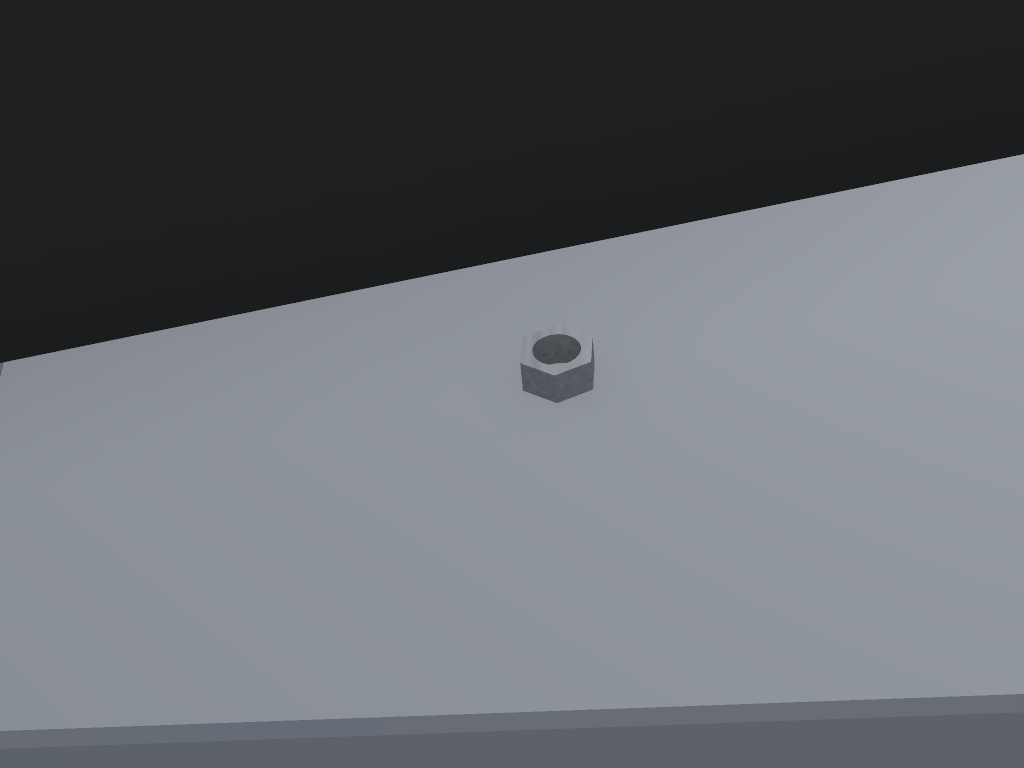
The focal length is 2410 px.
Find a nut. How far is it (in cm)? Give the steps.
Location: (553, 352)
Opposite edges: (521, 366), (593, 361)
Span in the image = √((593 − 521)² + (366 − 361)²) = 72 px
Real span ≈ 1.3 cm
Depth = focal length × real span ÷ span in the image = 2410 × 1.3 ÷ 72 = 43.5 cm
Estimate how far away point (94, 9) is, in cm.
41.7
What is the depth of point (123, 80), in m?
0.427
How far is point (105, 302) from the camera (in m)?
0.455
